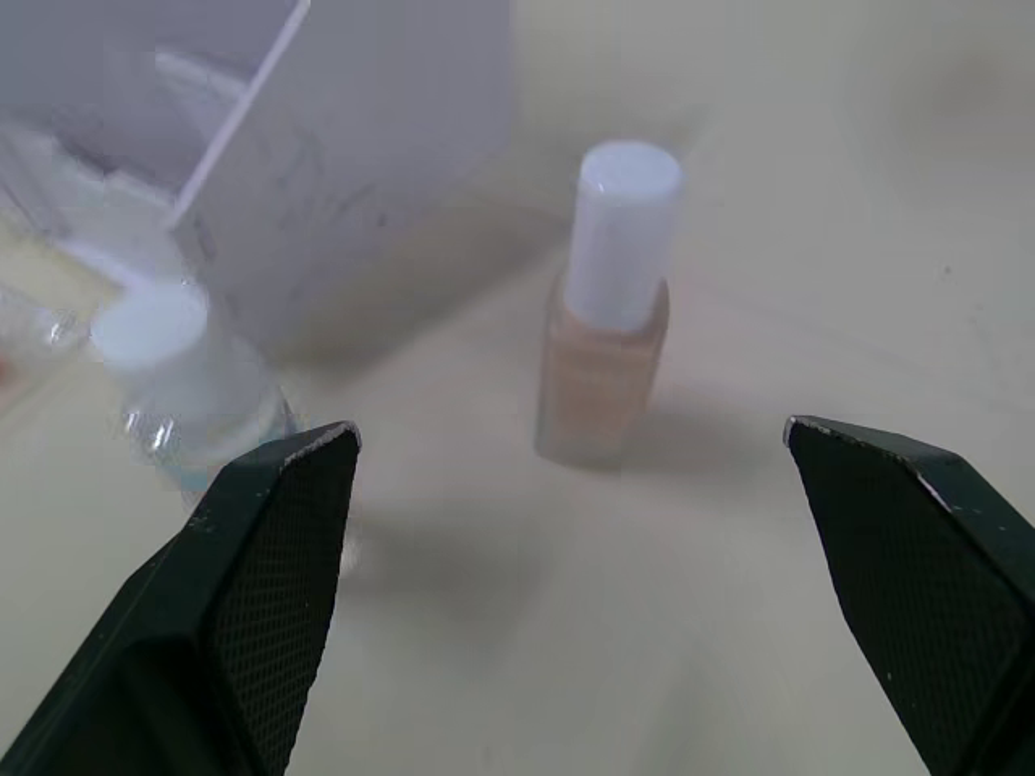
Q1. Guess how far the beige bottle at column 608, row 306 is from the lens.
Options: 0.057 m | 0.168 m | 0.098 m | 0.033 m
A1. 0.168 m

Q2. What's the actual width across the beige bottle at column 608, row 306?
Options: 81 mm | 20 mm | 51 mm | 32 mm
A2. 32 mm

